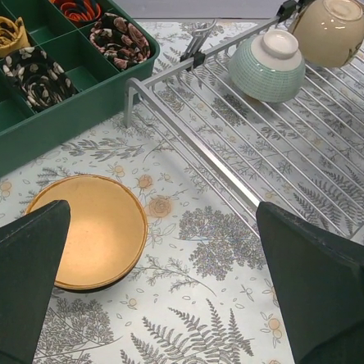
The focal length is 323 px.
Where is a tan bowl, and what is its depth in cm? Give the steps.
Location: (85, 231)
Opposite edges: (71, 176), (113, 282)
Apparent size = sqrt((113 - 71)**2 + (282 - 176)**2) = 114 px
Actual size ~ 11.1 cm
Distance = focal length * actual size / apparent size = 323 * 11.1 / 114 = 31.4 cm
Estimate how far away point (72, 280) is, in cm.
27.0
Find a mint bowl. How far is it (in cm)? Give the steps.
Location: (266, 64)
Opposite edges: (233, 82), (302, 55)
Apparent size = sqrt((302 - 233)**2 + (82 - 55)**2) = 74 px
Actual size ~ 9.9 cm
Distance = focal length * actual size / apparent size = 323 * 9.9 / 74 = 43.2 cm
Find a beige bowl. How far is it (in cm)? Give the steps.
Location: (328, 28)
Opposite edges: (294, 17), (363, 42)
Apparent size = sqrt((363 - 294)**2 + (42 - 17)**2) = 73 px
Actual size ~ 10.9 cm
Distance = focal length * actual size / apparent size = 323 * 10.9 / 73 = 48.2 cm
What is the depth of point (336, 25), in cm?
46.6
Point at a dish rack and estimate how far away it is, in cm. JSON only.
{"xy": [303, 134], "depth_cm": 48.4}
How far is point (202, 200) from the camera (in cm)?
41.1
